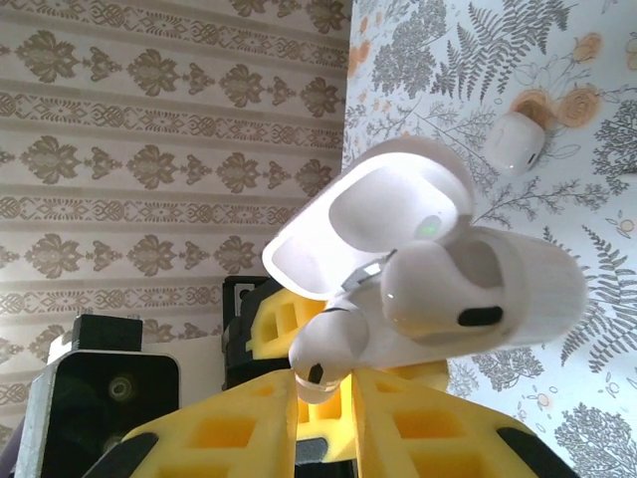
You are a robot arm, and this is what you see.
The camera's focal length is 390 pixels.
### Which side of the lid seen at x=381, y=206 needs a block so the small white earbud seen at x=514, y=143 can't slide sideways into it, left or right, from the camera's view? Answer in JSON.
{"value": "right"}

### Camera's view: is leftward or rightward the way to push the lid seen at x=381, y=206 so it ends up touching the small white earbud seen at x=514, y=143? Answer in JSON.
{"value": "rightward"}

